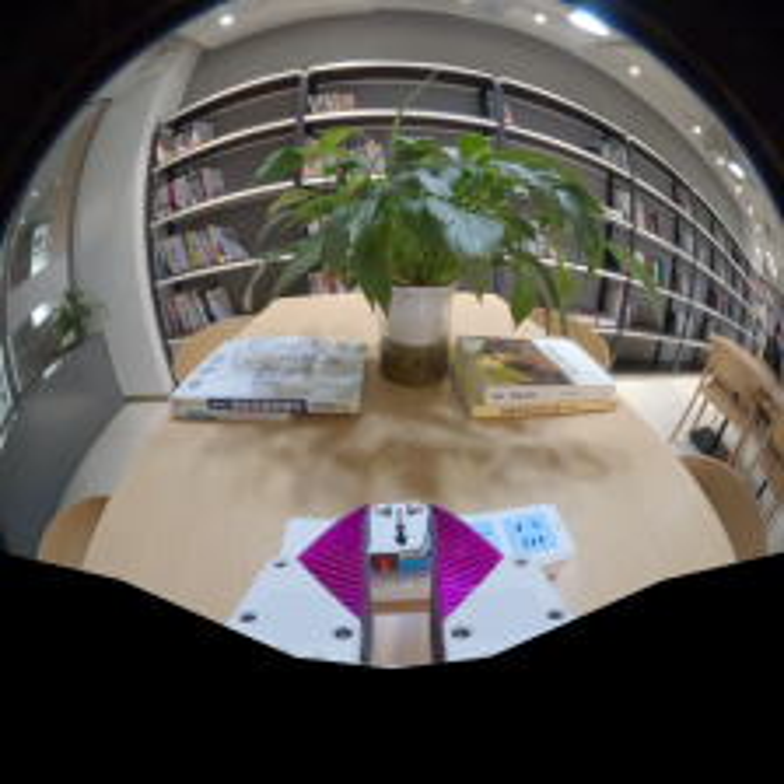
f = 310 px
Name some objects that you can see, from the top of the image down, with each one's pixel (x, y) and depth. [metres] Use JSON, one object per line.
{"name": "book", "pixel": [211, 180], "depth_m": 1.256}
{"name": "book", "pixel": [183, 197], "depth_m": 1.239}
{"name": "book", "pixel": [218, 299], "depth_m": 1.694}
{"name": "wooden chair", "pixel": [589, 341], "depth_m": 0.676}
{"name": "wooden chair", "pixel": [201, 344], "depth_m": 0.623}
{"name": "book", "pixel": [498, 369], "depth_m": 0.365}
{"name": "book", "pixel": [278, 372], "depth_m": 0.379}
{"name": "book", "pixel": [470, 404], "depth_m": 0.348}

